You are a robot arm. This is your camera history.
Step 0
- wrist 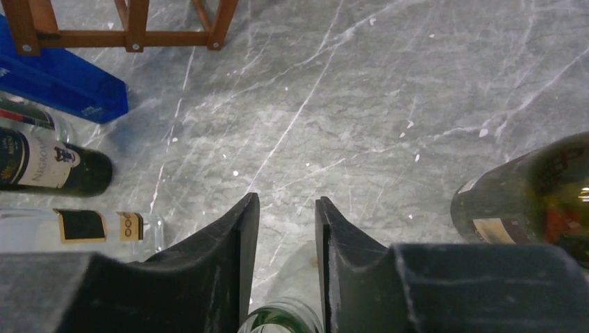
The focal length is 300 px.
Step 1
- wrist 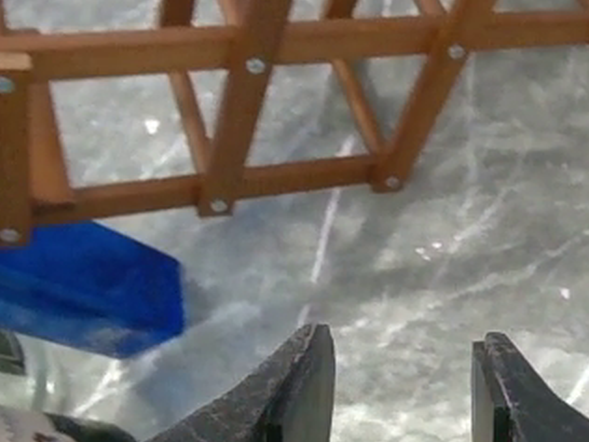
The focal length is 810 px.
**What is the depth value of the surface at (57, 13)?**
~0.761 m

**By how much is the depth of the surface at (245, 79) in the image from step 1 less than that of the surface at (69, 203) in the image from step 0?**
0.075 m

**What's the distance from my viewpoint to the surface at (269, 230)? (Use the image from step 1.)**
~0.546 m

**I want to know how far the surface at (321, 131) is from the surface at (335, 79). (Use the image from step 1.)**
~0.039 m

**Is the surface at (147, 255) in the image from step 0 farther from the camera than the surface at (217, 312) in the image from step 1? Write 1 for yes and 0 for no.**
0

